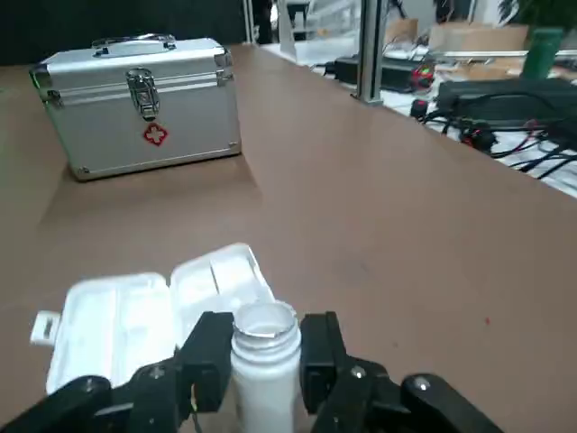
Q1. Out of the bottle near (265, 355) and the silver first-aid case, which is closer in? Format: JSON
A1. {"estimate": "bottle"}

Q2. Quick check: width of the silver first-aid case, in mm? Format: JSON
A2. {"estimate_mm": 241}

